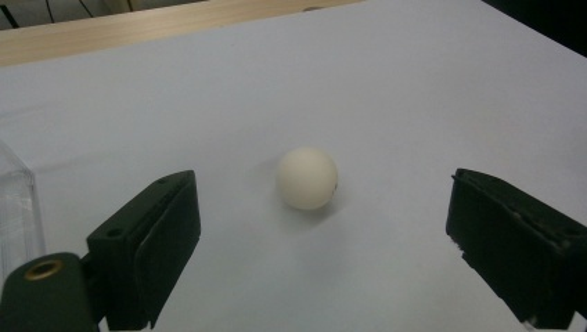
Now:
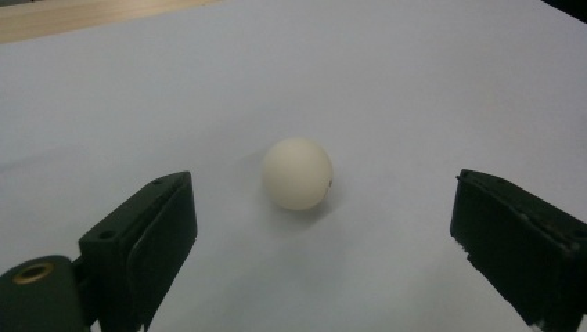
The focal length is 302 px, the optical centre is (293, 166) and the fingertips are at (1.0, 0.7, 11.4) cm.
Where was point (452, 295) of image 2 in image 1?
[447, 289]
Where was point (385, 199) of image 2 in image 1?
[385, 203]
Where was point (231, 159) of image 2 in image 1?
[244, 165]
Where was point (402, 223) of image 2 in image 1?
[400, 224]
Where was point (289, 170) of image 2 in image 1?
[300, 174]
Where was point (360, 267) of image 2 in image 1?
[362, 262]
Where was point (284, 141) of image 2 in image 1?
[295, 150]
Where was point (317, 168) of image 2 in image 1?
[324, 173]
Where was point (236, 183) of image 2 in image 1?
[249, 186]
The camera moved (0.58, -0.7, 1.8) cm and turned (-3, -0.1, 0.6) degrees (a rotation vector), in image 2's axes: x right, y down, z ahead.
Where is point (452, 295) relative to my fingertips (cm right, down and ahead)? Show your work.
In image 1: (447, 289)
Lens distortion: small
Corrected for the turn = (447, 289) rotated by (3, 0.1, -0.6) degrees = (446, 269)
Shift in y = 269 − 295 = -26 px
Pixels from centre = 269 − 166 = 103 px
Depth = (focal length × move down − pixels from centre × move ahead) / shift = (302 × (-0.7) − 103 × 1.8) / (-26) = (-211.4 − 185.4) / (-26) = -396.8 / (-26) = 15.3 cm
Right of the camera = (x − centre x) × depth / focal length = (452 − 293) × 15.3 / 302 = 8.1 cm
Down from the camera = (y − centre y) × depth / focal length = (295 − 166) × 15.3 / 302 = 6.5 cm
From the fingertips = (right, down, depth) − fingertips = (8.1, 6.5, 15.3) − (1.0, 0.7, 11.4) = (7.1, 5.8, 3.9) cm
Between the fingers? no
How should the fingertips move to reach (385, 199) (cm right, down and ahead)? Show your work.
In image 1: (385, 203)
Lens distortion: small
Corrected for the turn = (385, 203) rotated by (3, 0.1, -0.6) degrees = (385, 186)
Shift in y = 186 − 199 = -13 px
Pixels from centre = 186 − 166 = 20 px
Depth = (focal length × move down − pixels from centre × move ahead) / shift = (302 × (-0.7) − 20 × 1.8) / (-13) = (-211.4 − 36) / (-13) = -247.4 / (-13) = 19.0 cm
Right of the camera = (x − centre x) × depth / focal length = (385 − 293) × 19.0 / 302 = 5.8 cm
Down from the camera = (y − centre y) × depth / focal length = (199 − 166) × 19.0 / 302 = 2.1 cm
From the fingertips = (right, down, depth) − fingertips = (5.8, 2.1, 19.0) − (1.0, 0.7, 11.4) = (4.8, 1.4, 7.6) cm
Between the fingers? no
